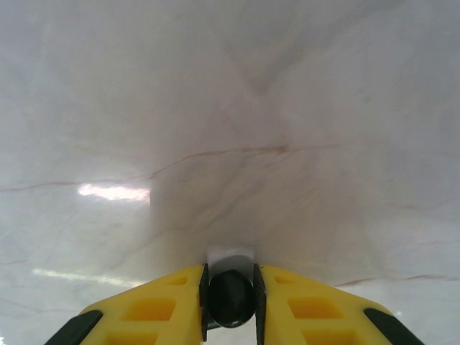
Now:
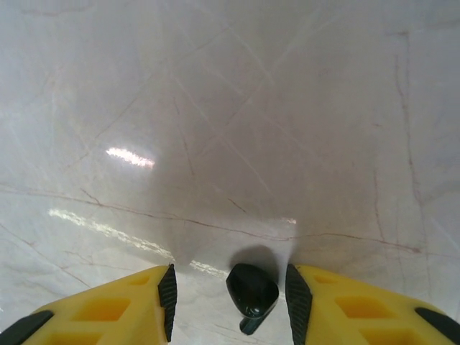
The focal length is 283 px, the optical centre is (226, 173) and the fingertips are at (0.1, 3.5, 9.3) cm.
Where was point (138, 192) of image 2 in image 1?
out of view
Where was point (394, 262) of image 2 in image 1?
[266, 171]
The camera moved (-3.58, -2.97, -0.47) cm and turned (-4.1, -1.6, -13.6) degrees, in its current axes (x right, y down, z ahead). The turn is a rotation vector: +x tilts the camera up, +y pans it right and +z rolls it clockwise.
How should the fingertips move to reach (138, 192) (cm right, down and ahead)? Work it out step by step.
Match in image 1: out of view, so can't triangulate
Depth by eye: about 8.6 cm
Right of the camera = (x - centre x) * depth / focal length = (138 - 226) * 8.6 / 283 = -2.7 cm
Down from the camera = (y - centre y) * depth / focal length = (192 - 173) * 8.6 / 283 = 0.6 cm
From the fingertips = (right, down, depth) - fingertips = (-2.7, 0.6, 8.6) - (0.1, 3.5, 9.3) = (-2.8, -2.9, -0.7) cm
Between the fingers? no
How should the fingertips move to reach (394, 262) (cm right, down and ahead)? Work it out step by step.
Match in image 1: (266, 171)
Lens distortion: small
With the camera's turn undone = (266, 171) rotated by (4.1, 1.6, 13.6) degrees = (276, 161)
Shift in x = 276 - 394 = -118 px
Pixels from centre = 276 - 226 = 50 px
Depth = (focal length * move right - pixels from centre * move ahead) / shift = (283 * (-3.58) - 50 * (-0.47)) / (-118) = (-1013.14 - (-23.5)) / (-118) = -989.64 / (-118) = 8.4 cm
Right of the camera = (x - centre x) * depth / focal length = (394 - 226) * 8.4 / 283 = 5.0 cm
Down from the camera = (y - centre y) * depth / focal length = (262 - 173) * 8.4 / 283 = 2.6 cm
From the fingertips = (right, down, depth) - fingertips = (5.0, 2.6, 8.4) - (0.1, 3.5, 9.3) = (4.9, -0.9, -0.9) cm
Between the fingers? maybe
